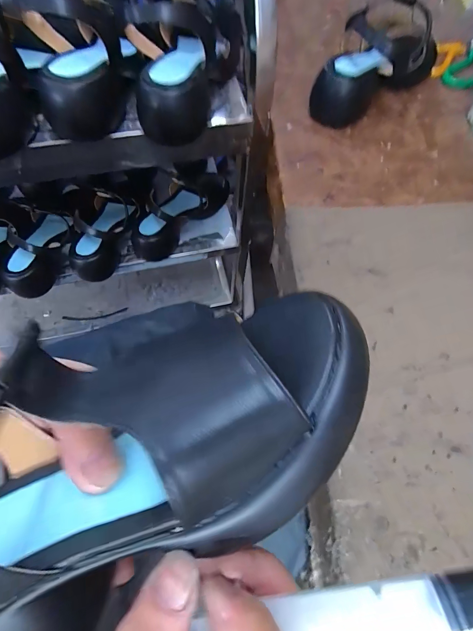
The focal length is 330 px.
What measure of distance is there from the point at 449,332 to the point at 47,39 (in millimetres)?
536

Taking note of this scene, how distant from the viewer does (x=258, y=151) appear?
469 millimetres

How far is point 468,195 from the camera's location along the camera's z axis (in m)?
0.426

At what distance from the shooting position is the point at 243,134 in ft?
1.407

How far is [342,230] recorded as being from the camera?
0.382m

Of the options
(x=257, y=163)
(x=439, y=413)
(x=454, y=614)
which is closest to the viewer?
(x=454, y=614)

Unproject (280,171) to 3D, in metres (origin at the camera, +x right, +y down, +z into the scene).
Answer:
(0.057, -0.190, 0.422)

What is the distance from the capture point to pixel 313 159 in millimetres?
434

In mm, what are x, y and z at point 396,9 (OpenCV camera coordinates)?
(211, -405, 416)

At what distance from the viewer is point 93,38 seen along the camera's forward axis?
0.411m

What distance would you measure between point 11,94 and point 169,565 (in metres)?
0.438

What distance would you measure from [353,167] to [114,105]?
311mm

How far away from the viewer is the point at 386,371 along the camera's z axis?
12.76 inches

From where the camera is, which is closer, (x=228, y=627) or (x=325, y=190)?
(x=228, y=627)

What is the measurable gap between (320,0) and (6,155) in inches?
24.88

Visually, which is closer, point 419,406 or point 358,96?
point 419,406

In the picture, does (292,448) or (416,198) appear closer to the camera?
(292,448)

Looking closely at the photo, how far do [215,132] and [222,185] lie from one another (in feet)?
0.797

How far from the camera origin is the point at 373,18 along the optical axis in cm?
42.6

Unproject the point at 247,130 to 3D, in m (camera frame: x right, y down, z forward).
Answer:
(0.015, -0.246, 0.422)

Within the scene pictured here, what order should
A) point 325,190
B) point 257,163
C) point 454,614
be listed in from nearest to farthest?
point 454,614
point 325,190
point 257,163

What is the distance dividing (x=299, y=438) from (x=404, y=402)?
0.753 ft

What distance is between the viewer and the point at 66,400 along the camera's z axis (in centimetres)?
12.8
